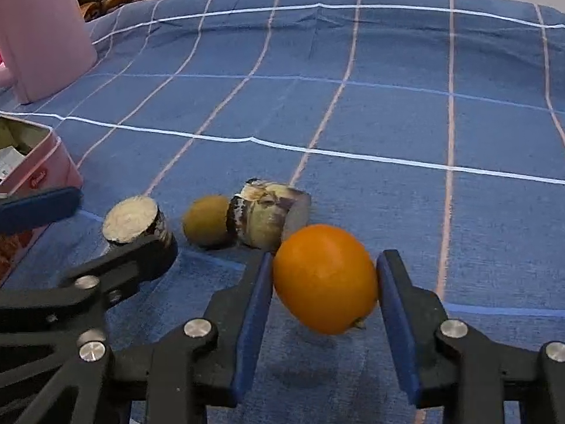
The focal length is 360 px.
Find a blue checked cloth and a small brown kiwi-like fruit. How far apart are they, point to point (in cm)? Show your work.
Blue checked cloth: pixel (478, 137), depth ~ 22.9 cm
Small brown kiwi-like fruit: pixel (205, 219), depth ~ 16.7 cm
Gap across the image ~ 17.0 cm
Depth gap = 22.9 - 16.7 = 6.2 cm
Total distance = sqrt(gap across the image**2 + depth gap**2) = sqrt(17.0**2 + 6.2**2) = 18.1 cm
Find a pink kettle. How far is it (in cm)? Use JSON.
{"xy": [40, 32], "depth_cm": 32.7}
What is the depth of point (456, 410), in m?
0.05
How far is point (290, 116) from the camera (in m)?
0.26
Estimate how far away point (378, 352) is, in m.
0.13
